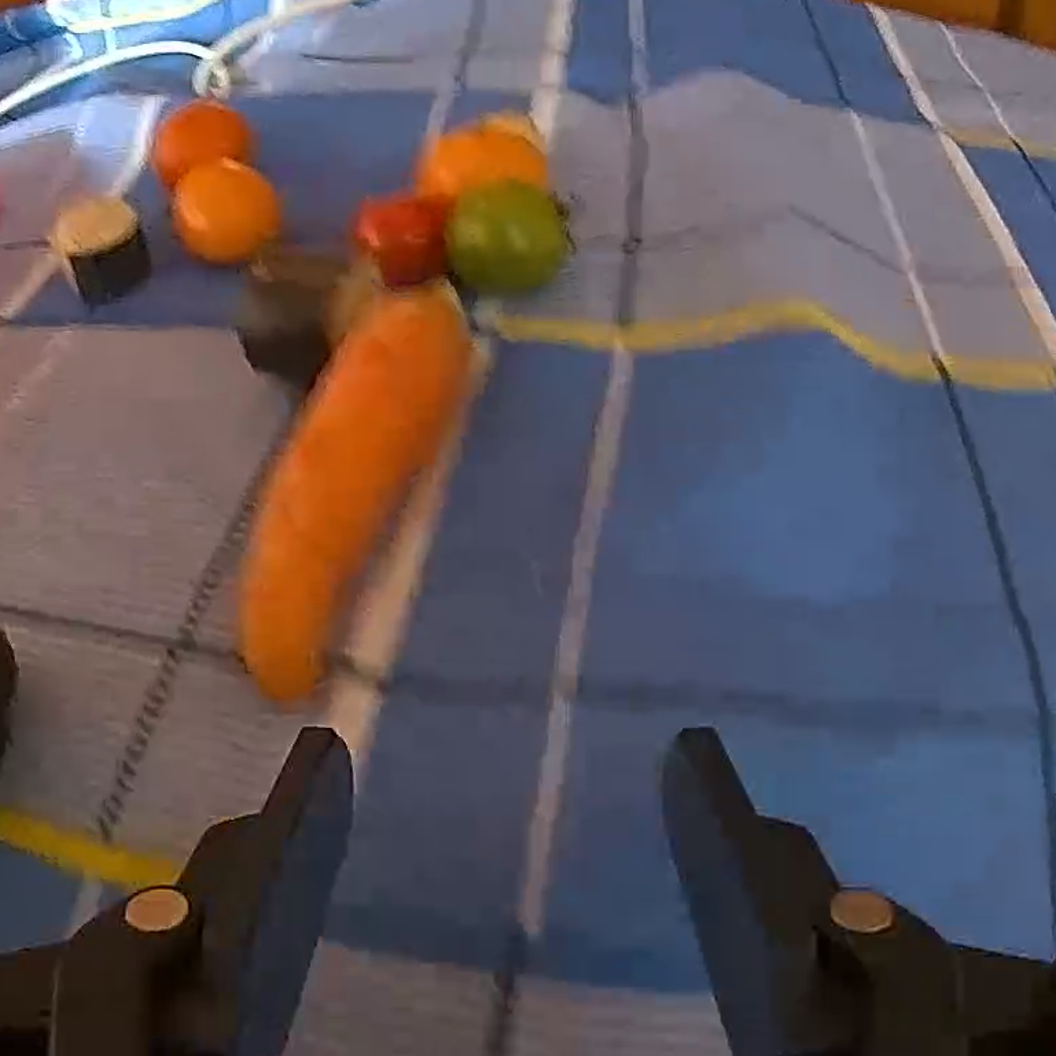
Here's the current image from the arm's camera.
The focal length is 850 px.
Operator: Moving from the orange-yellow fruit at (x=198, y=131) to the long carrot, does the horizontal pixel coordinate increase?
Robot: yes
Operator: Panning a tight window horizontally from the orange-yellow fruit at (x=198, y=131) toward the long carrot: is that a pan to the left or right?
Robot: right
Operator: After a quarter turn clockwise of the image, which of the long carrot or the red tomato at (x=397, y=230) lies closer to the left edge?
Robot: the long carrot
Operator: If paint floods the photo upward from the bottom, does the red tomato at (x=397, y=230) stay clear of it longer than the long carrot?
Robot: yes
